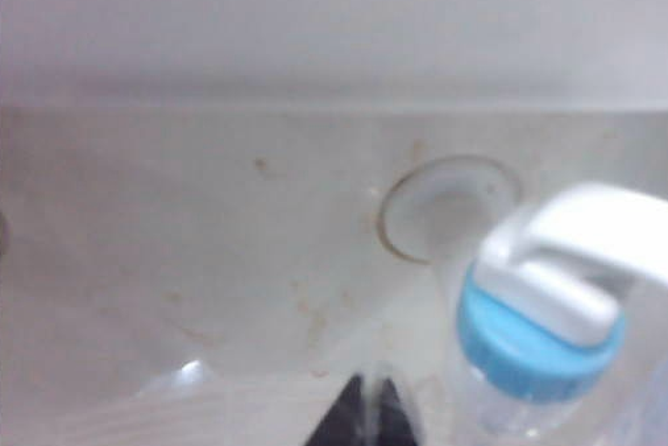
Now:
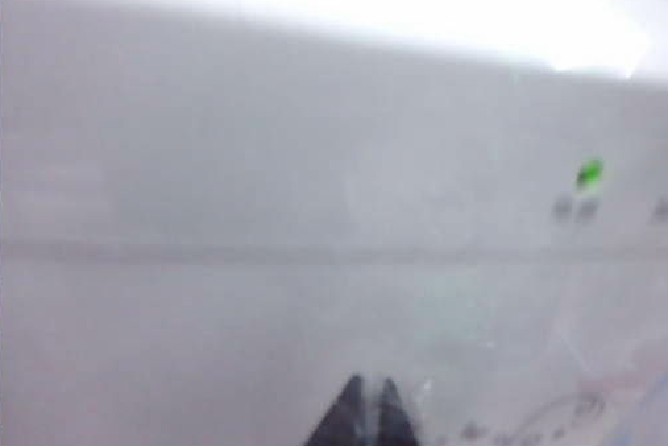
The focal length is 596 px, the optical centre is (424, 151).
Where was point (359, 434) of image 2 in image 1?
on the gripper
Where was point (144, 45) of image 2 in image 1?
out of view
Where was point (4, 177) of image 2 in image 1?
out of view
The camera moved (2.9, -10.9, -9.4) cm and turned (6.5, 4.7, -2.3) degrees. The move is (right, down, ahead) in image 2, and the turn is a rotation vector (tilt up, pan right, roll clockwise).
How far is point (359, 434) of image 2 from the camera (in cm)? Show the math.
Same point in image 1: it moves with the camera, so can't triangulate
Depth: about 8.3 cm
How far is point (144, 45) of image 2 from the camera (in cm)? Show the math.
Same point in image 1: out of view, so can't triangulate
Depth: about 7.5 cm
